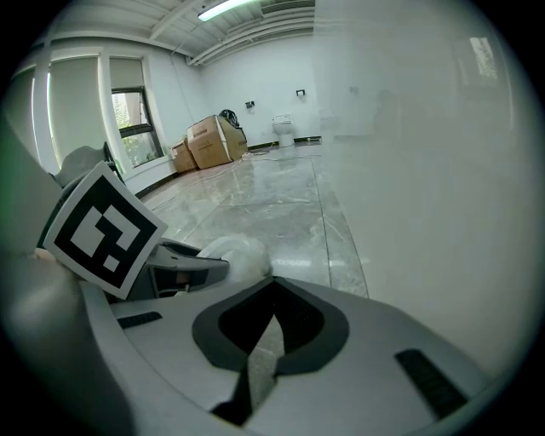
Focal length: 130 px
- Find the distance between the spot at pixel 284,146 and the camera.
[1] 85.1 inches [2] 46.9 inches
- 1
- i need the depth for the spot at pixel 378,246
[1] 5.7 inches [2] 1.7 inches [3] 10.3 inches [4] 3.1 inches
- 1
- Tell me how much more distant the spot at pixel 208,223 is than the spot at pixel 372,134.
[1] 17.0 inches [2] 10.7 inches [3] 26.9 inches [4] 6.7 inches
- 2
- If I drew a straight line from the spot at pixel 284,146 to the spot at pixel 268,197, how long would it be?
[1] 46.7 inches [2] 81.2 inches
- 2
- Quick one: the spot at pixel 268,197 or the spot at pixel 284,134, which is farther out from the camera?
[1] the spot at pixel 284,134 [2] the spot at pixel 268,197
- 1
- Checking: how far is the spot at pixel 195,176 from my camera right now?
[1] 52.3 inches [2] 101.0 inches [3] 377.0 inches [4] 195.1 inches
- 1
